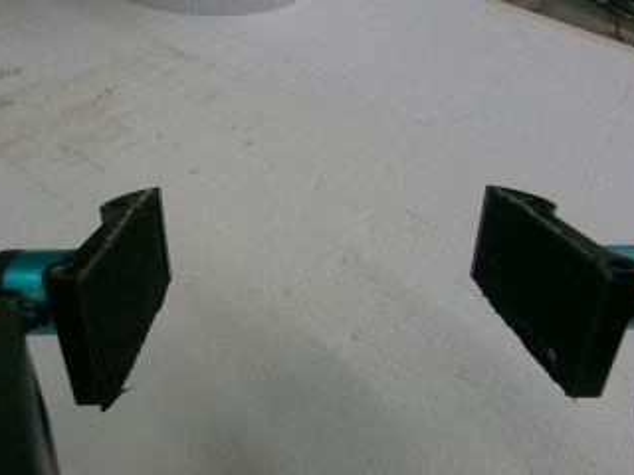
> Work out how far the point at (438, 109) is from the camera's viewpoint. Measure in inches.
Estimated at 9.8 in.
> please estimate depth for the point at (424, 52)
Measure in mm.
Approximately 295 mm.
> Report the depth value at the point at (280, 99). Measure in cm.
Maybe 23.5 cm.
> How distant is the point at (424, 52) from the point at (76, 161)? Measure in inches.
I'd say 9.0 in.
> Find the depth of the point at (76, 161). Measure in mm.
Maybe 185 mm.
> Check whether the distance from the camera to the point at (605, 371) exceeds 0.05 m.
yep
